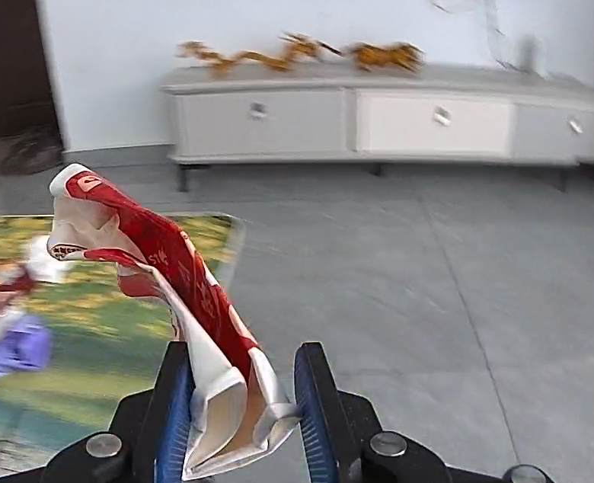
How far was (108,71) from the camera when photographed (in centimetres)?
174.9

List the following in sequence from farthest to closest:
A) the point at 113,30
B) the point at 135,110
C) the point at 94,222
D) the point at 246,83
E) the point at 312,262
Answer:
the point at 135,110 → the point at 113,30 → the point at 246,83 → the point at 312,262 → the point at 94,222

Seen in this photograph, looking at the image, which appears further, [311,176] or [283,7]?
[311,176]

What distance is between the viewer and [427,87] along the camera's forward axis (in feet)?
4.932

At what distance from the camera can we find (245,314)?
111.6cm

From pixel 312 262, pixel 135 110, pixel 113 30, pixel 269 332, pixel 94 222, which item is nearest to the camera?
pixel 94 222

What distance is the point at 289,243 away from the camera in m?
1.397

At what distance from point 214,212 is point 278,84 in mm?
485

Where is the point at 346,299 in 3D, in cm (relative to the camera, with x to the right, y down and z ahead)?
(12.5, 14.3, 116.2)

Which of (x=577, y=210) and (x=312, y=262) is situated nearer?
(x=312, y=262)

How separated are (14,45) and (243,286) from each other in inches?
86.67

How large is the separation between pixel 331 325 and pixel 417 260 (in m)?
0.376

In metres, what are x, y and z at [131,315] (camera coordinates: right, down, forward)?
(-0.149, 0.067, 0.403)

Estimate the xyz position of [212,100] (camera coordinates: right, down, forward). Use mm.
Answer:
(-281, -479, 1521)

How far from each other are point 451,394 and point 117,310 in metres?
0.725

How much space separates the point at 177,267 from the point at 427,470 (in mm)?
90

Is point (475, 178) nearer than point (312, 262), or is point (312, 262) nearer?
point (312, 262)

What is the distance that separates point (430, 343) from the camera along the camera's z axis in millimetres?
1020

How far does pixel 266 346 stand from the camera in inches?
40.28

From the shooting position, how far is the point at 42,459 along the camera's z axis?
10.35 inches

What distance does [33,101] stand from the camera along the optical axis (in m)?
2.394

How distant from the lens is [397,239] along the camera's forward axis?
1409 mm

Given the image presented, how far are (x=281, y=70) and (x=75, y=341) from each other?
4.715ft
